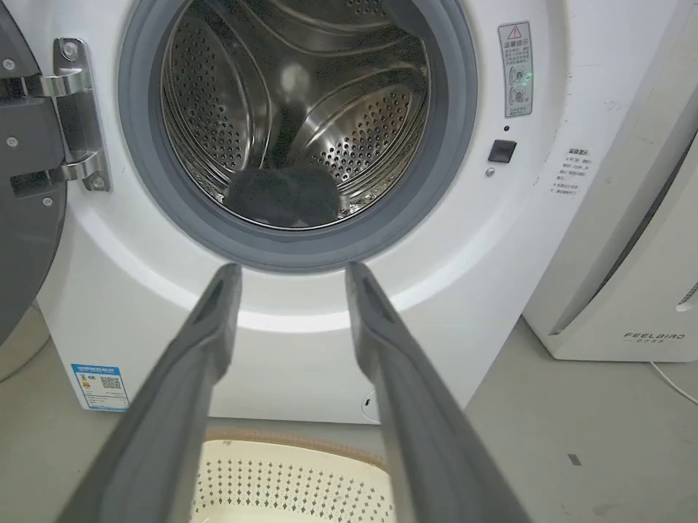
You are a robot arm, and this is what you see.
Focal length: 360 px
What's the distance from my viewpoint to the plush toy located at column 283, row 197?
~56.5 centimeters

I want to know how far the plush toy located at column 283, row 197 is from the surface at column 680, row 213.
~64.4 centimeters

delta depth the steel drum located at column 347, row 131 vs the surface at column 30, row 444?
~22.2 centimeters

Looking at this photo, what's the depth of the surface at column 680, row 213?
~61.9 centimeters

